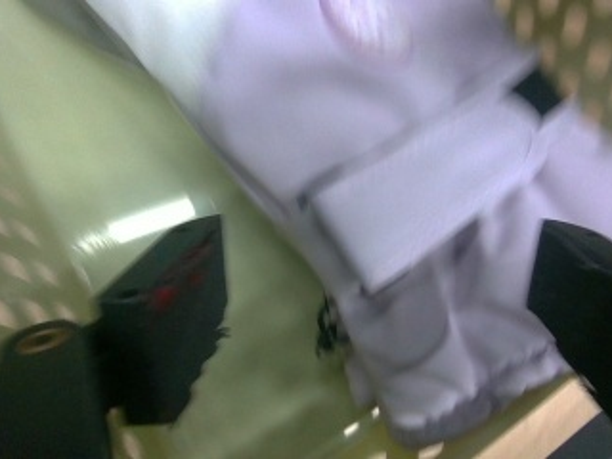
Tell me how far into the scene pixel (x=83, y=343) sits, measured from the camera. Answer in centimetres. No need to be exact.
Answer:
Approximately 6 cm.
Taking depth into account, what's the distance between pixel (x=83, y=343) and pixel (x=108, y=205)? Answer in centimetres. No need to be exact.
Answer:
Approximately 13 cm.
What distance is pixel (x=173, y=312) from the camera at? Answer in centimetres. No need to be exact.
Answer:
Approximately 7 cm.
